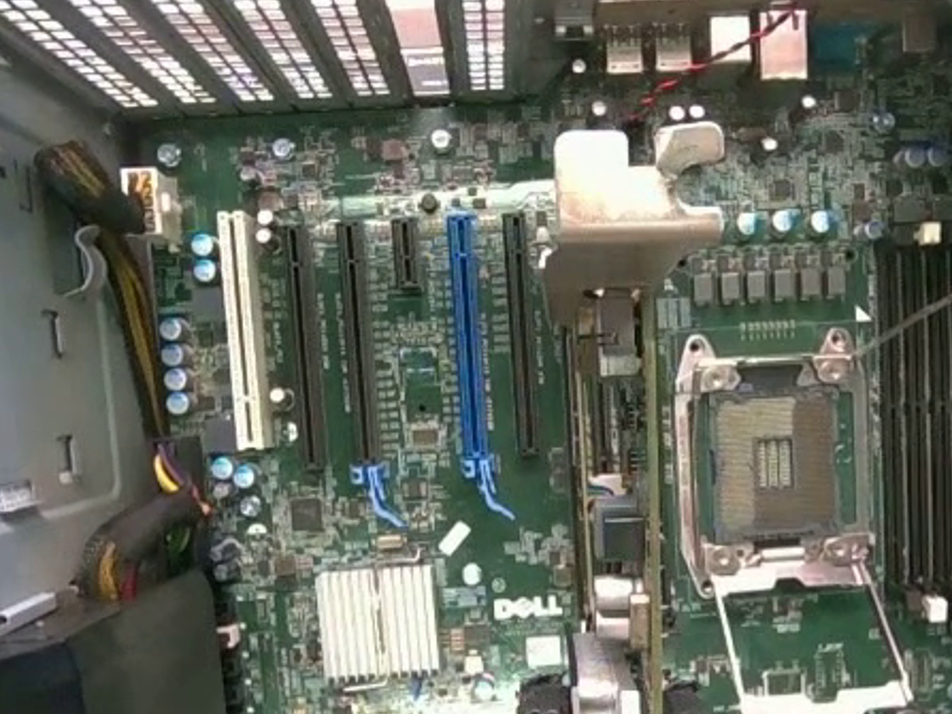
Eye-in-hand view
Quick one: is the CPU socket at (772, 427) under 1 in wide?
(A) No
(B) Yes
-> A
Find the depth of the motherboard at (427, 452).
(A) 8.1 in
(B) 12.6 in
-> B
